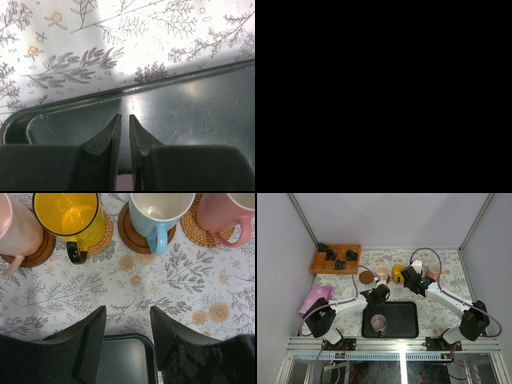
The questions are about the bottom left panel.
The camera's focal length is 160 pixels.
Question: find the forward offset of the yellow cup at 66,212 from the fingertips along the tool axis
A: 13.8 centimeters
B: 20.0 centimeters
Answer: B: 20.0 centimeters

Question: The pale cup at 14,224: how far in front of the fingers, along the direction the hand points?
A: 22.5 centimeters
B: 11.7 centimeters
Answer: B: 11.7 centimeters

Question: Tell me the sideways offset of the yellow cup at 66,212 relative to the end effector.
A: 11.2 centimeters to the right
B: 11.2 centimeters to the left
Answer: B: 11.2 centimeters to the left

